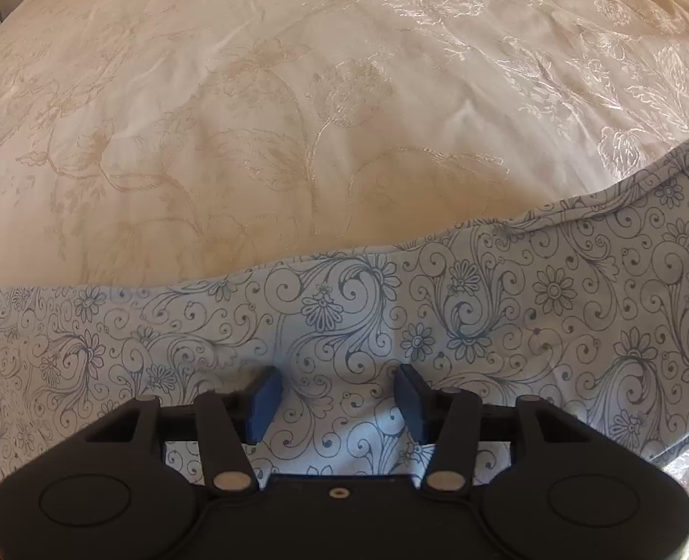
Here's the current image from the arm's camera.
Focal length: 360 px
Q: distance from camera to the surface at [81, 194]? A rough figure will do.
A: 19 cm or so.
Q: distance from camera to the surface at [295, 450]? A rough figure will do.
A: 13 cm or so.
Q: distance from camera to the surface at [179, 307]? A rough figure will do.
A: 15 cm or so.
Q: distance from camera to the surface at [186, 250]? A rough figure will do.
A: 17 cm or so.
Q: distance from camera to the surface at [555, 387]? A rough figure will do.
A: 12 cm or so.
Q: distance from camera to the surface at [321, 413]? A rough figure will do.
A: 13 cm or so.
